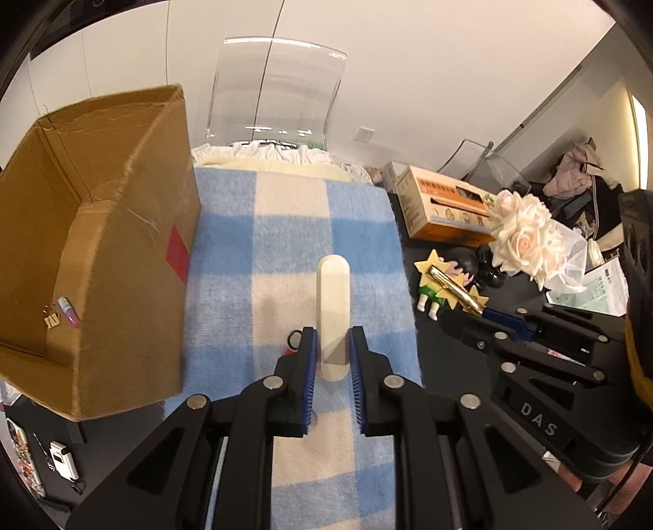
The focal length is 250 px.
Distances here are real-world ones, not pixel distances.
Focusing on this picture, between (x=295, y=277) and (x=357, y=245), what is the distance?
4.84 inches

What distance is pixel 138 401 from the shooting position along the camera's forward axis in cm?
13.6

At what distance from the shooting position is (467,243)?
1.692ft

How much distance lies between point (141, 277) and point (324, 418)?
28.3cm

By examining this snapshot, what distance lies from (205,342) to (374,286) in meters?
0.269

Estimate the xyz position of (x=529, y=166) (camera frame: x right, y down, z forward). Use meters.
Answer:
(2.116, -1.102, 1.907)

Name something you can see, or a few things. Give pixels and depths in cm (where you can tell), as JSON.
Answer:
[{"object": "open cardboard box", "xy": [102, 244]}, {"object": "blue-and-cream checked blanket", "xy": [358, 228], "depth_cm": 43.7}, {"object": "gold clip", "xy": [52, 319]}, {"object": "cream oblong bar", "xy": [334, 309], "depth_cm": 12.1}]

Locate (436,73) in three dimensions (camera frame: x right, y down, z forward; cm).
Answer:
(47.4, -89.8, 81.0)

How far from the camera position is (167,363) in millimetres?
213

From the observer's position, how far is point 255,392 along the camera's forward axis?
71 millimetres

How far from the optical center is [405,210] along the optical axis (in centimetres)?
49.0

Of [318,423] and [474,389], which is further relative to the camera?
[474,389]

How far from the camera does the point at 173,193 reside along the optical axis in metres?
0.213

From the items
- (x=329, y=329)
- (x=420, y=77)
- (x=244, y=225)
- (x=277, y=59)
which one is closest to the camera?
(x=329, y=329)

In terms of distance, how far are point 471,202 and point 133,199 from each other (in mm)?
600

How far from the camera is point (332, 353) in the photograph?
122mm

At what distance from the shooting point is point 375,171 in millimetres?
1361

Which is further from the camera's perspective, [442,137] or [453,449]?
[442,137]
